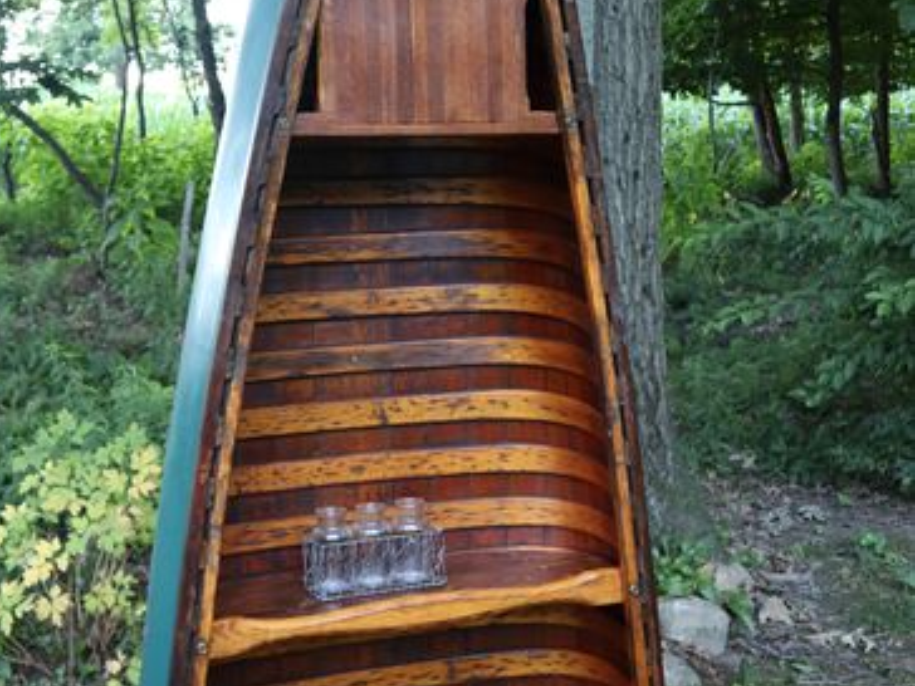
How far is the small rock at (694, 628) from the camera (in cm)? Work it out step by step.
Edge pixels: (660, 627), (730, 627)
True span: about 19.4 cm
Span in pixels = 730 - 660 = 70 px
Focal length: about 1470 px
Depth = focal length * true span / span in pixels = 1470 * 19.4 / 70 = 407.4 cm
